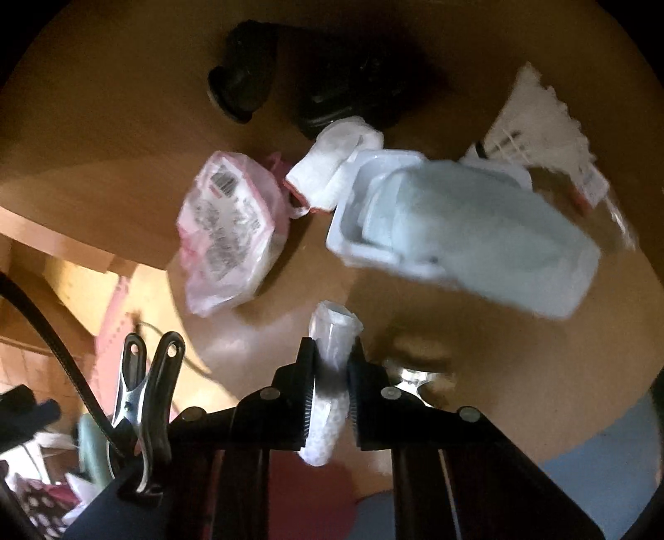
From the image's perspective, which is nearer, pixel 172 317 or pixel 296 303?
pixel 296 303

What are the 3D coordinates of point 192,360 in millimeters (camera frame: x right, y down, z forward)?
(-254, 159, 407)

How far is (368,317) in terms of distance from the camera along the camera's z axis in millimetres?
157

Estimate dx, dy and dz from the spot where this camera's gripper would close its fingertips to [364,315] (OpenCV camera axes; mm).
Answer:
(22, -12, 29)

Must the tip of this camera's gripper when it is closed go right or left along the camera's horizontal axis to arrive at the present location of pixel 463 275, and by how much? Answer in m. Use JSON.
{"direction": "right", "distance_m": 0.056}

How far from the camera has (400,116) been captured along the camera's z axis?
176mm

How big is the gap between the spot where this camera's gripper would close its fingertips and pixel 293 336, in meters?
0.056

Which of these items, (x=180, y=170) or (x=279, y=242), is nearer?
(x=279, y=242)

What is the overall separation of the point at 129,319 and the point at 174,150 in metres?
0.584

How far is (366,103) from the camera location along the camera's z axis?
0.549 feet

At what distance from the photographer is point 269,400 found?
0.076 meters

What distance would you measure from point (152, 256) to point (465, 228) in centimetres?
34.0

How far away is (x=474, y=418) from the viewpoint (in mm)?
61

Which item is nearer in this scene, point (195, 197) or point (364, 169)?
point (364, 169)

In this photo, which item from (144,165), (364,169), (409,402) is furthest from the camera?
(144,165)

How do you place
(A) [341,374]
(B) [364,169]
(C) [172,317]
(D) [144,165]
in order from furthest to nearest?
(C) [172,317]
(D) [144,165]
(B) [364,169]
(A) [341,374]

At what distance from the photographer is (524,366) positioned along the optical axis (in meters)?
0.103

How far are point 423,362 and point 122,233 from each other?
1.071 feet

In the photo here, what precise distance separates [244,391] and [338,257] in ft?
0.438

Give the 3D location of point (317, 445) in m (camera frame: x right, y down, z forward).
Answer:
(-0.005, 0.082, 0.103)

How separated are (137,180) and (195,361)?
336 mm

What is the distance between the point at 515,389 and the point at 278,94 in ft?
0.949

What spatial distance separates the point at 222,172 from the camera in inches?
8.50

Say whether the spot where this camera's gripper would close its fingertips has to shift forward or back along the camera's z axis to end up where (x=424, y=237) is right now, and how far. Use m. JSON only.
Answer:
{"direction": "back", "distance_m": 0.022}

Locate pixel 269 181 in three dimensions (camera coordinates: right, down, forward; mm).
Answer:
(-45, -73, 185)

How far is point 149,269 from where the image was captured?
59.2 centimetres

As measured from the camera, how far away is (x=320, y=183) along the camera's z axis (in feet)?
0.575
